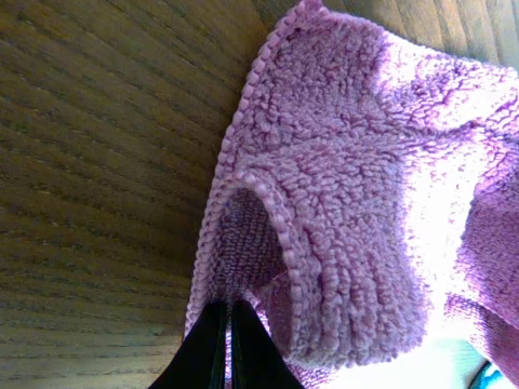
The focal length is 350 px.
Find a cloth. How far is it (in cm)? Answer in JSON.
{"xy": [364, 162], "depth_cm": 9.5}
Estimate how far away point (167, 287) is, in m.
0.085
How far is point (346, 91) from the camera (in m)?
0.088
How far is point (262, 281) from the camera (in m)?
0.091
